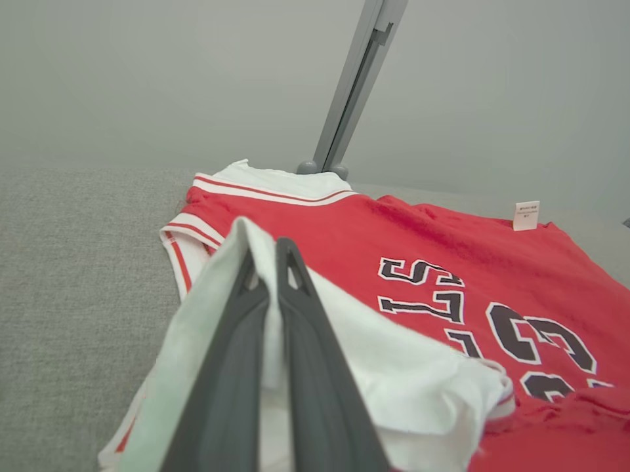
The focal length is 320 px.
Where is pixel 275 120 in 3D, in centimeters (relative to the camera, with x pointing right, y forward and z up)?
(-7.1, 56.3, 20.7)

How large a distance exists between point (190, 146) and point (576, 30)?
72.8cm

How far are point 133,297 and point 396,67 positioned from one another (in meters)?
0.56

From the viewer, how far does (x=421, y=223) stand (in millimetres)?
287

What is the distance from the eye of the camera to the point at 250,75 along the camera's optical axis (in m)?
0.50

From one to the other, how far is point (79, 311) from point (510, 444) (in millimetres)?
230

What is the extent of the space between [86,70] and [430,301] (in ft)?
1.81

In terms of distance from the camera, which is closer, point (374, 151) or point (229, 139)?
point (229, 139)

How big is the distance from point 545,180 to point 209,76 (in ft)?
2.74

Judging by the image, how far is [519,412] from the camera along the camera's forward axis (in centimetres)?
18.1

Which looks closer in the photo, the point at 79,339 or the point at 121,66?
the point at 79,339

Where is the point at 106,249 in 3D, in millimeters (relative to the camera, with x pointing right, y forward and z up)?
(-132, 189, -9)

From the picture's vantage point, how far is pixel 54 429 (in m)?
0.12

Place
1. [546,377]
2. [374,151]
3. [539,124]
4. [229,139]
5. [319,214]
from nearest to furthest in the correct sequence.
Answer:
1. [546,377]
2. [319,214]
3. [229,139]
4. [374,151]
5. [539,124]

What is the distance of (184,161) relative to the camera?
0.57m

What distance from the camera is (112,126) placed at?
0.49 metres

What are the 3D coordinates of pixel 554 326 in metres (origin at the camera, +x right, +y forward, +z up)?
(0.174, 0.247, -0.066)

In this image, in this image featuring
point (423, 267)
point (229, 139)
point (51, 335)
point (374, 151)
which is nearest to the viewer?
point (51, 335)

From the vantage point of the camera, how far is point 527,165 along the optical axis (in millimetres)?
795

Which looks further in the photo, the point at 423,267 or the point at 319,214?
the point at 319,214

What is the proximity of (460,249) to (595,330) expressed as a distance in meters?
0.11

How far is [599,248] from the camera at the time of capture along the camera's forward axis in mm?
419

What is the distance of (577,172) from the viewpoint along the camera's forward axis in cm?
85.2
